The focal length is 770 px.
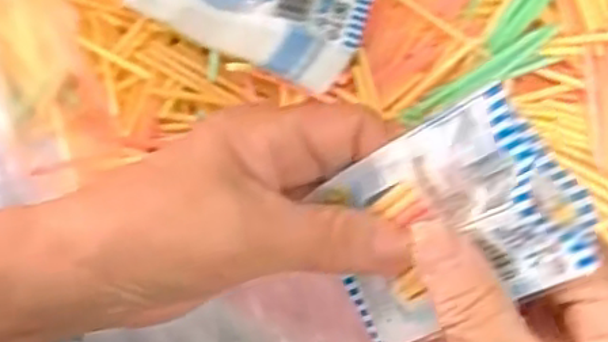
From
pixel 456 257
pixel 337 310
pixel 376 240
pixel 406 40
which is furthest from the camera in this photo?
pixel 406 40

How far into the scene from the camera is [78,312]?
0.260 metres

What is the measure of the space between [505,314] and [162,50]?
0.224 m

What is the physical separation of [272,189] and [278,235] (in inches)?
0.68

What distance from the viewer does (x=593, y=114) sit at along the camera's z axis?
35.0 cm

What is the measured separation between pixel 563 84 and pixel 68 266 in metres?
0.234

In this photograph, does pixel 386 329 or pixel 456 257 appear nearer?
pixel 456 257

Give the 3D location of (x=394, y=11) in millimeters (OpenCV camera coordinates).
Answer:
(43, -76, 365)

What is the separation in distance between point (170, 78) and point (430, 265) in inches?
7.41

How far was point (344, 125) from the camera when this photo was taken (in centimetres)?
25.6

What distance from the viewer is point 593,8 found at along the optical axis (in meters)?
0.347

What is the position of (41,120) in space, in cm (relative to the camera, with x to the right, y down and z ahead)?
(-12.7, -2.5, 36.5)

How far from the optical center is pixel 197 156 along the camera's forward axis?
0.252 m

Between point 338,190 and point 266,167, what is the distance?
0.099ft

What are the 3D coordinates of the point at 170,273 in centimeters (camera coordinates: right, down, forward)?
(-4.3, 3.3, 24.6)

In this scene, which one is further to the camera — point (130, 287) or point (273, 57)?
point (273, 57)

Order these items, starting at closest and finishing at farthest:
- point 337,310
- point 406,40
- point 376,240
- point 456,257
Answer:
1. point 456,257
2. point 376,240
3. point 337,310
4. point 406,40

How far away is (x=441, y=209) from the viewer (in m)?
0.239

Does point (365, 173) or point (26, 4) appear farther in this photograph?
point (26, 4)

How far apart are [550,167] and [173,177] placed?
0.383ft

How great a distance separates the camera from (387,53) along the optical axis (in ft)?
1.202

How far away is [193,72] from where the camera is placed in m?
0.373

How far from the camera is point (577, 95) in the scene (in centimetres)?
35.4
